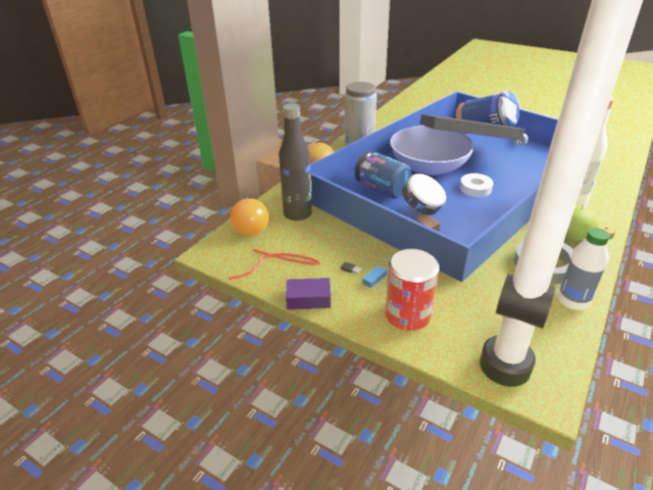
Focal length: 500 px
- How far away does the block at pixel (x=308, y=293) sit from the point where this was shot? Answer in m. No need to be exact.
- 0.82 m
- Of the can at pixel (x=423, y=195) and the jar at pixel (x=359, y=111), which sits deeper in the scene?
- the jar
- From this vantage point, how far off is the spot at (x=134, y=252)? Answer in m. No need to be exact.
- 2.47 m
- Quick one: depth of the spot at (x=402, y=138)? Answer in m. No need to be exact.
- 1.22 m
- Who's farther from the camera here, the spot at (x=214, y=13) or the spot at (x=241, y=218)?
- the spot at (x=214, y=13)
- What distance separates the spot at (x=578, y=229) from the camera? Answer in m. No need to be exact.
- 0.93 m
